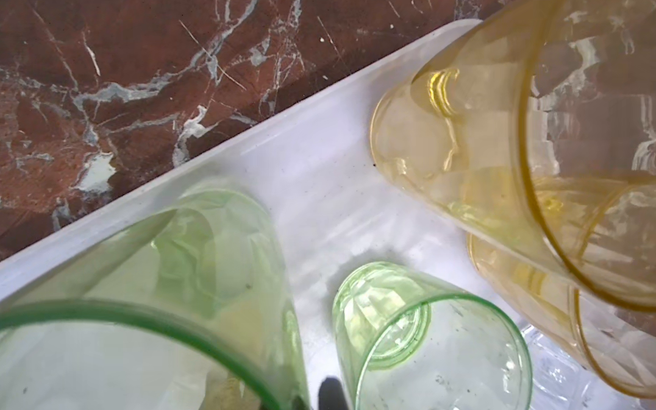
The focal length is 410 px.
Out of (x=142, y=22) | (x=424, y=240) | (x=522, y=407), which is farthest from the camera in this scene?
(x=424, y=240)

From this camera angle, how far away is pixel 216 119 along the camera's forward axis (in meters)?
0.209

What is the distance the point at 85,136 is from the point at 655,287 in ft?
0.740

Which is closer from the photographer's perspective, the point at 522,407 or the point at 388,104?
the point at 522,407

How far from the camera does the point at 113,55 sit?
7.61 inches

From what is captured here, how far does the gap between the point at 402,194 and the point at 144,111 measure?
14.3 cm

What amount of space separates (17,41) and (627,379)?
0.297m

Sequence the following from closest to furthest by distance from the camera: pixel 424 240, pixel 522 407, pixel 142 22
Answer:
pixel 522 407
pixel 142 22
pixel 424 240

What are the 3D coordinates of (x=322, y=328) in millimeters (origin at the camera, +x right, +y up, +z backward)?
(-4, -63, -234)

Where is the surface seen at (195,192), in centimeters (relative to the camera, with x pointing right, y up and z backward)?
(-6.8, 0.7, -20.7)

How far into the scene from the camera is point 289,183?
0.218 metres

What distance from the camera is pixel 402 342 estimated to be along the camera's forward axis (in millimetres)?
242

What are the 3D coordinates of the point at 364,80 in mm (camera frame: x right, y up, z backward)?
(19, 63, -216)

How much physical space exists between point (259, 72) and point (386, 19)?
0.250 ft

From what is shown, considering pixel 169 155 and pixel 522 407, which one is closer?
pixel 522 407

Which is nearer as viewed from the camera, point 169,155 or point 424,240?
point 169,155

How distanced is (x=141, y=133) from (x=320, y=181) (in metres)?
0.094

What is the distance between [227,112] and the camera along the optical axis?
21.0 cm

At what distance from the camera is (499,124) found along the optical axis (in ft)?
0.318

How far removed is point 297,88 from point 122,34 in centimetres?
9.0

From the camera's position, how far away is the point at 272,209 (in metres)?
0.218

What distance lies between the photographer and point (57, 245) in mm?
191

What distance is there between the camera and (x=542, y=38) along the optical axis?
87mm
